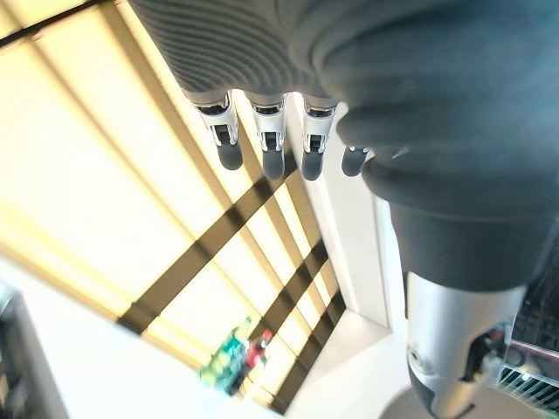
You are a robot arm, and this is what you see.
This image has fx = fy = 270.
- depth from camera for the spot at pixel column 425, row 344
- The spot at pixel column 425, row 344 sits about 0.097 meters away.
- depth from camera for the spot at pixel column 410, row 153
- The spot at pixel column 410, row 153 sits about 0.056 meters away.
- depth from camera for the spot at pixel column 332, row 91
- The spot at pixel column 332, row 91 sits about 0.061 meters away.
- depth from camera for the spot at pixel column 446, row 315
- The spot at pixel column 446, row 315 sits about 0.084 meters away.
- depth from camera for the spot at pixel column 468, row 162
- The spot at pixel column 468, row 162 sits about 0.052 meters away.
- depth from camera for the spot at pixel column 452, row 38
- The spot at pixel column 452, row 38 sits about 0.042 meters away.
